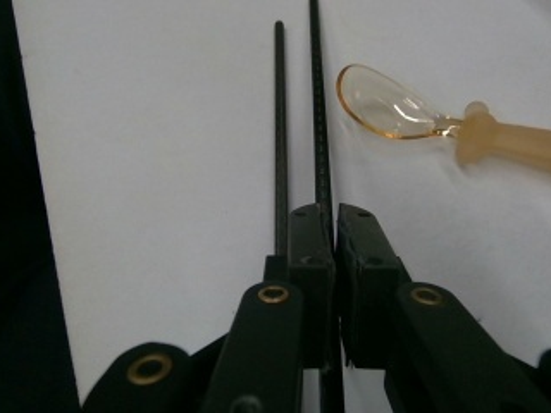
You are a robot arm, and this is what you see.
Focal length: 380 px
From where the picture was taken, the spot at pixel (x=76, y=336) is about 0.122 metres away.
The z-distance from the camera to the spot at pixel (x=491, y=298) is 0.115 metres.
A straight line from the spot at pixel (x=83, y=49) to the spot at pixel (x=341, y=267) would be 0.173 metres long.
The Euclidean distance from the spot at pixel (x=491, y=298) to the spot at pixel (x=393, y=341) measures 0.063 metres.
The direct distance between the spot at pixel (x=76, y=336) and the spot at pixel (x=212, y=300) works out to 0.045 metres.
The z-distance from the camera to the spot at pixel (x=341, y=267) is 0.087 metres.
The z-distance from the camera to the spot at pixel (x=393, y=341) is 0.071 metres.
Measured from the camera, the spot at pixel (x=212, y=300) is 0.123 metres away.
